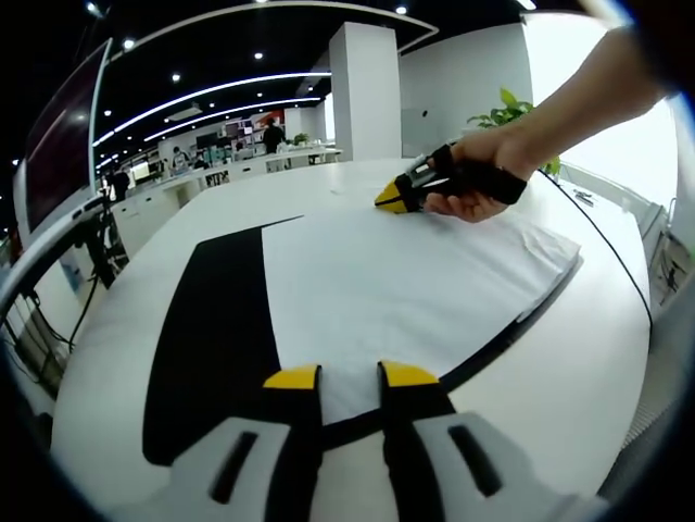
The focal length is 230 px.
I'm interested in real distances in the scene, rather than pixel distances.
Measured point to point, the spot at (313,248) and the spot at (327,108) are 700.8 centimeters apart.
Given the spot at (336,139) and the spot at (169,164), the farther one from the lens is the spot at (169,164).
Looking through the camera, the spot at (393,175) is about 63.8 centimeters away.
